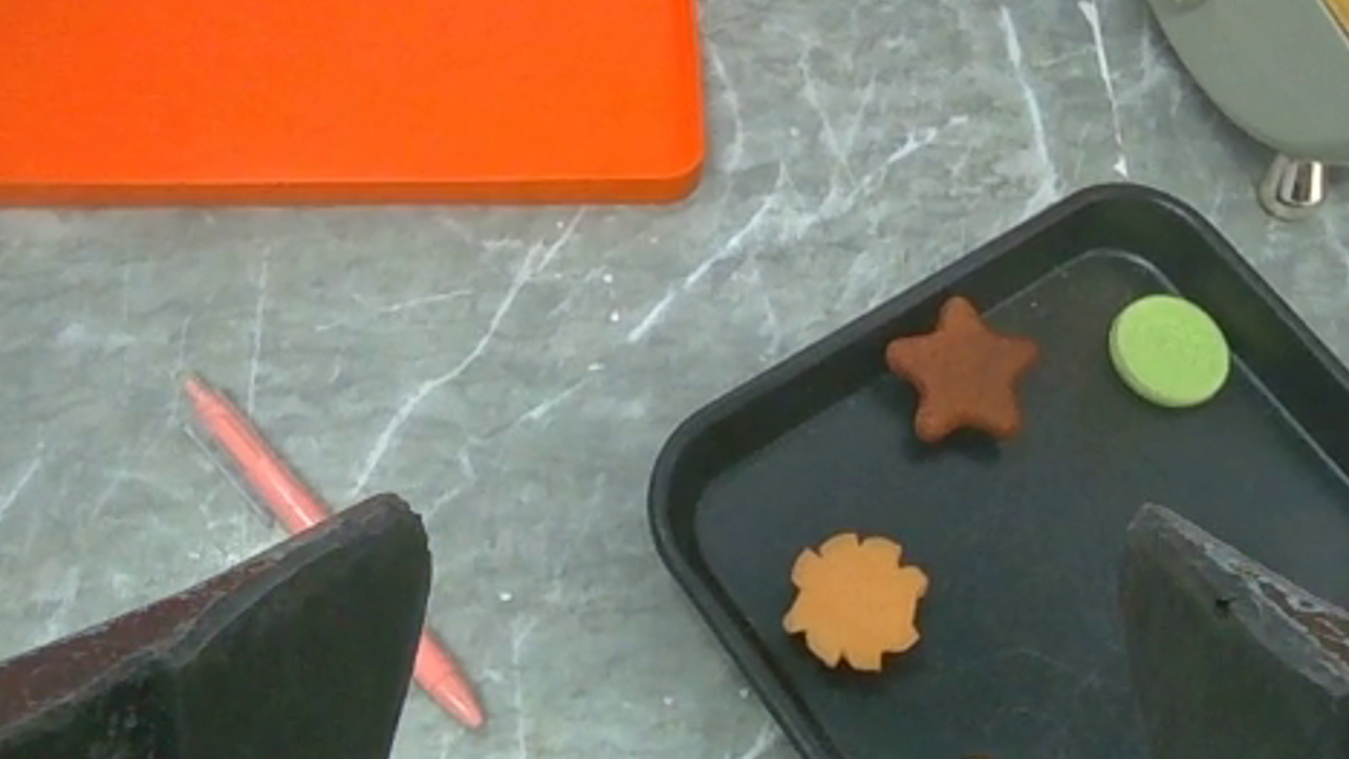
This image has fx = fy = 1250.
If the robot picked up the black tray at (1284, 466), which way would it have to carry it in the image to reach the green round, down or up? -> up
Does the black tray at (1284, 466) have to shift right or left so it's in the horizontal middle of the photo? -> left
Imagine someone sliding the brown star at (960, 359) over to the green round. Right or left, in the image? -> right
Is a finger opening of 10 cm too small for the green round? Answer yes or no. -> no
